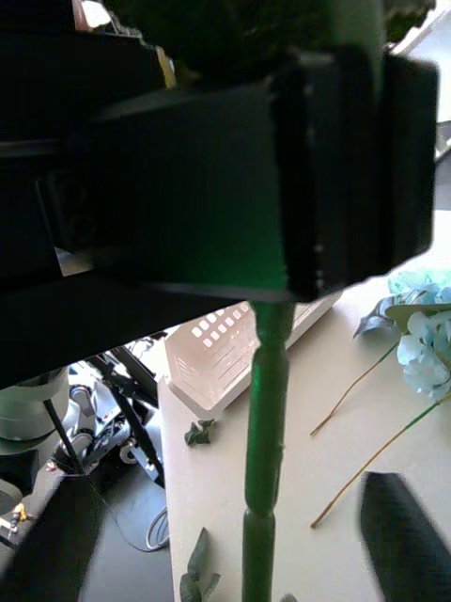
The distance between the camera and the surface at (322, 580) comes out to 14.8 inches.
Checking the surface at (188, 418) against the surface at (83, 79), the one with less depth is the surface at (83, 79).
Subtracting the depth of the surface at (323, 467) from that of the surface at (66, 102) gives -15.6 inches.
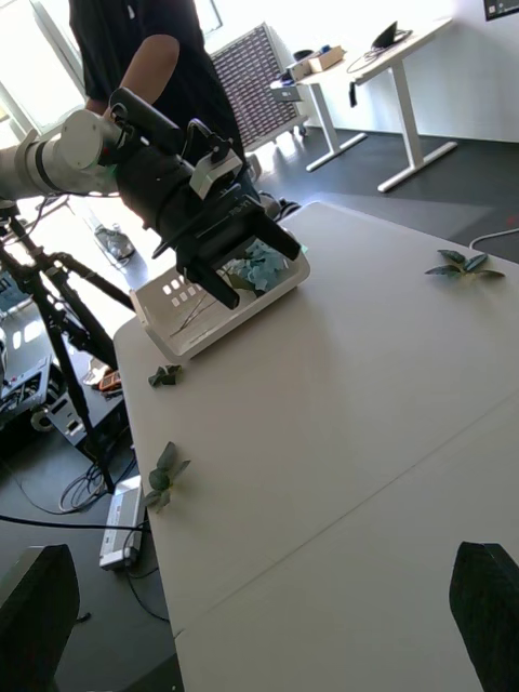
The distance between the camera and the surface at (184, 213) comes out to 17.3 inches.
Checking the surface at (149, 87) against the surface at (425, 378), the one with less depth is the surface at (425, 378).
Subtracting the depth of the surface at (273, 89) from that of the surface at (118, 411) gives -49.5 inches.
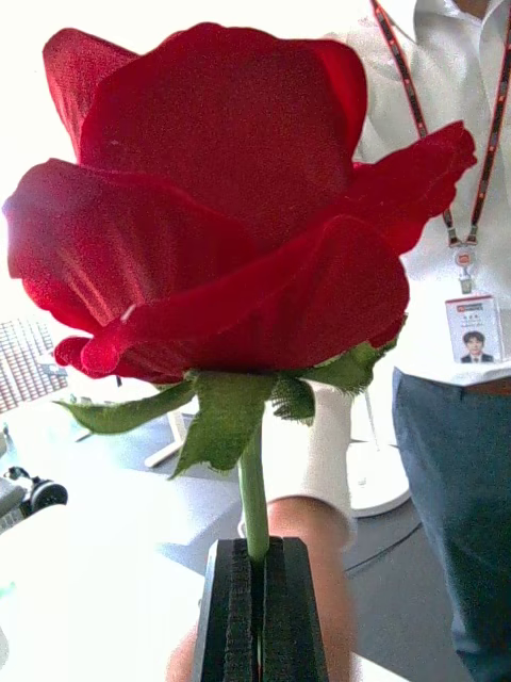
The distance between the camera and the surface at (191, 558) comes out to 68.6 inches.
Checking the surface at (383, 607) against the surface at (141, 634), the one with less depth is the surface at (141, 634).
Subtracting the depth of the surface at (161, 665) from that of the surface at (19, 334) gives 127.2 inches.
